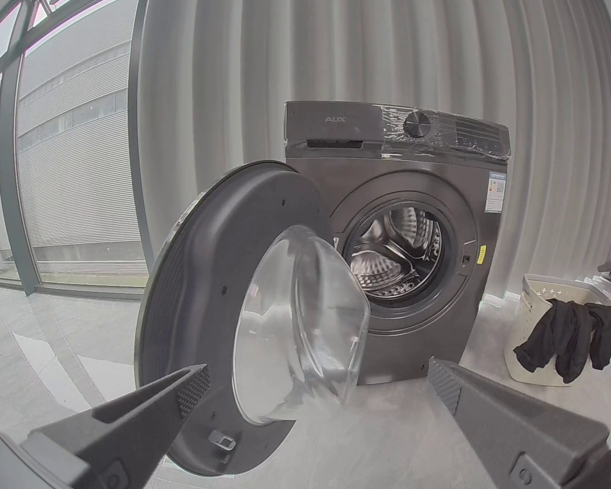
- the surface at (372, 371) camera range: 683 millimeters
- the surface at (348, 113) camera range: 464 millimeters
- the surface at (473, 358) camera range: 761 millimeters
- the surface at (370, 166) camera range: 496 millimeters
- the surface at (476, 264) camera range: 571 millimeters
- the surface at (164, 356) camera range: 144 millimeters
